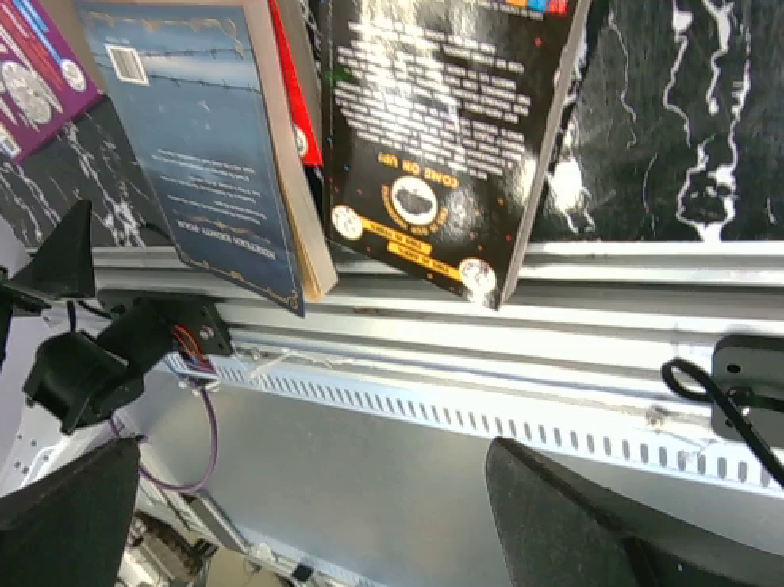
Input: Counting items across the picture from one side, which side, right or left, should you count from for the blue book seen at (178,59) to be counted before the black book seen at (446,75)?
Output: left
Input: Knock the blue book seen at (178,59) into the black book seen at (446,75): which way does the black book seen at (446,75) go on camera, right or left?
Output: right
